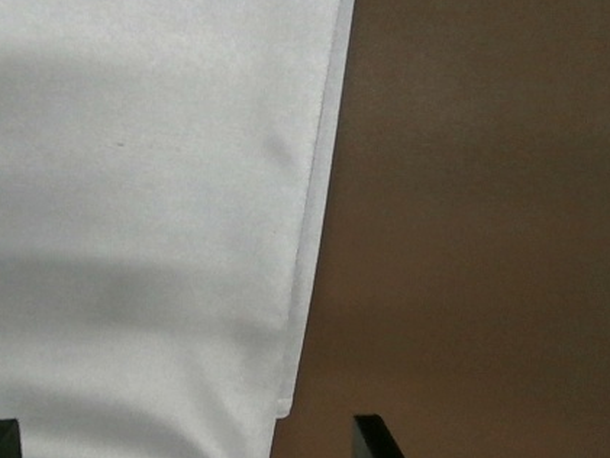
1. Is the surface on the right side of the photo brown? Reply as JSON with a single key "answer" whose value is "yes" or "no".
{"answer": "yes"}
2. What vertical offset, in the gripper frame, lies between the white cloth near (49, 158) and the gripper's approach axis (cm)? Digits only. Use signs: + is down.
-7.6
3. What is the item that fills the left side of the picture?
It is a piece of white cloth.
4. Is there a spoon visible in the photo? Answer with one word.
No
